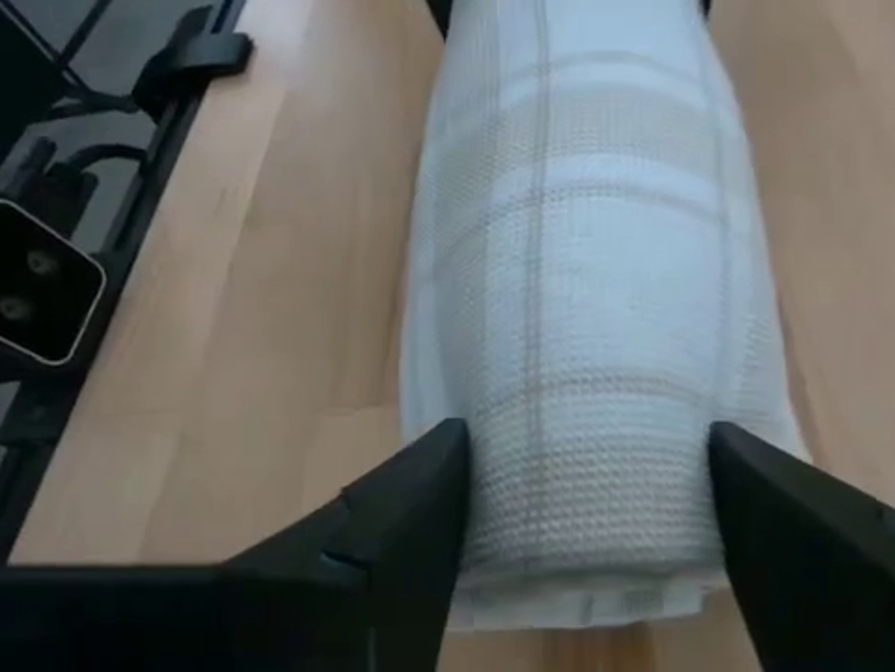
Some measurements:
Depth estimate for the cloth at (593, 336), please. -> 10.1 cm.
